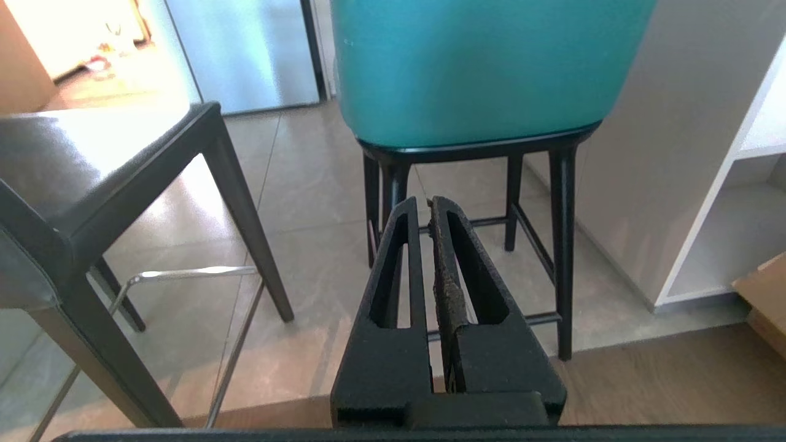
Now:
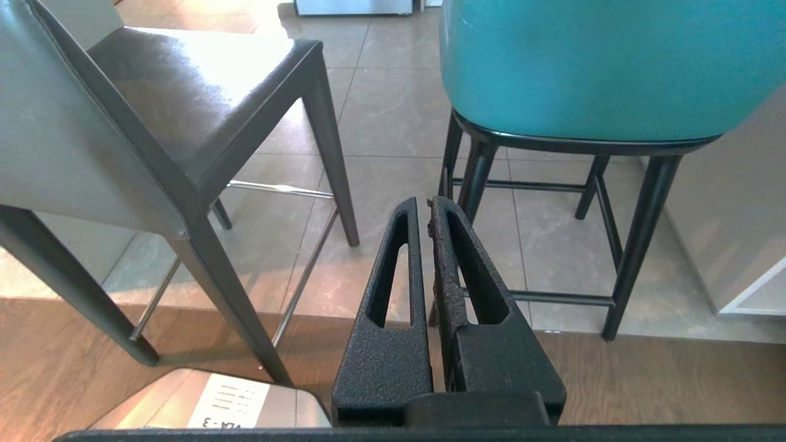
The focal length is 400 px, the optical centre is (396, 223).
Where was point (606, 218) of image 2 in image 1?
[532, 240]
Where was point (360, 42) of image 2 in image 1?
[273, 132]
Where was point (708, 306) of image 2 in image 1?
[645, 306]
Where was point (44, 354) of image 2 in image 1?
out of view
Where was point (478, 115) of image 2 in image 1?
[381, 135]
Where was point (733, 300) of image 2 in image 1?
[662, 290]
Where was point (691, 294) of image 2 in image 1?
[627, 299]
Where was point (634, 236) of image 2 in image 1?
[558, 241]
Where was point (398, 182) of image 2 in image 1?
[327, 249]
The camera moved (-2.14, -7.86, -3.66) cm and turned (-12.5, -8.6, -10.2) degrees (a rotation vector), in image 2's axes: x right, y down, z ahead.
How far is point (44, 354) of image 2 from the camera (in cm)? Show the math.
In image 1: out of view, so can't triangulate
Estimated depth ≈ 93.5 cm
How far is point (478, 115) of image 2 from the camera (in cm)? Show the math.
In image 1: (381, 135)
Lens distortion: small
Without the rotation = (381, 135) rotated by (12.5, 8.6, 10.2) degrees = (468, 40)
Shift in y = 40 − 115 = -75 px
Pixels from centre = 40 − 223 = -183 px
Depth = (focal length × move down − pixels from centre × move ahead) / shift = (400 × (-7.86) − (-183) × (-3.66)) / (-75) = (-3144 − 669.78) / (-75) = -3813.78 / (-75) = 50.9 cm
